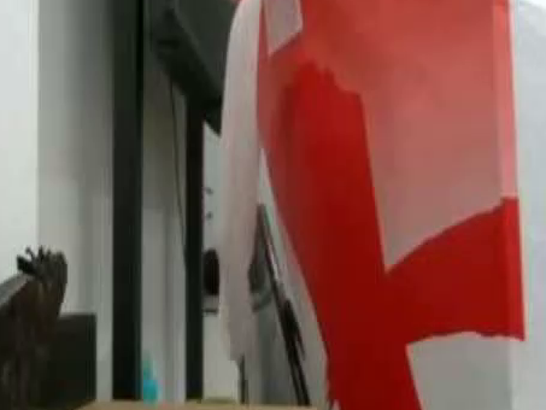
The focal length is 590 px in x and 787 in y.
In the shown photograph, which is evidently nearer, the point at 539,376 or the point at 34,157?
the point at 539,376

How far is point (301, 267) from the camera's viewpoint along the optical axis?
0.851ft

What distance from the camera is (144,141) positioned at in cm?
114.2

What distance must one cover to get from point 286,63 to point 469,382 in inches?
5.13

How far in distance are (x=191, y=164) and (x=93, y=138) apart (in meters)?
0.434

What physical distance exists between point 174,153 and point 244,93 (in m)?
1.156

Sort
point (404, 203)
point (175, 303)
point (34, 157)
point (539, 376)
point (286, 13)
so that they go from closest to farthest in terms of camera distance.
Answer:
point (539, 376), point (404, 203), point (286, 13), point (34, 157), point (175, 303)

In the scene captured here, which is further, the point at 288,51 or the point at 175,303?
the point at 175,303

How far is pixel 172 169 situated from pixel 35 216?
53.1 centimetres

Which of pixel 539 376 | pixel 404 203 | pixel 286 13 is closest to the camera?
pixel 539 376

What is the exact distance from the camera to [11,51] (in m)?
0.900

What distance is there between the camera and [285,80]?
0.862 ft

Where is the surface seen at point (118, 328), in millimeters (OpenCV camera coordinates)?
(-265, 160, 992)

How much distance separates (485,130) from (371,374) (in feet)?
0.250

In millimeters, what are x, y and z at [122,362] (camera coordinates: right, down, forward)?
(-259, 203, 990)

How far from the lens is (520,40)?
0.638 feet

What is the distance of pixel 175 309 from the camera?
4.786 ft

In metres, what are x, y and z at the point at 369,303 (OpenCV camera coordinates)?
(0.036, 0.028, 0.218)

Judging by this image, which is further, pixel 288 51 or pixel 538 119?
pixel 288 51

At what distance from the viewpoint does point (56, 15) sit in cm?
95.0

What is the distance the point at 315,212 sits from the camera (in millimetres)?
246

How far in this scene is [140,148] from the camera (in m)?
1.034

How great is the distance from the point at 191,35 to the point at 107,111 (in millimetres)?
300
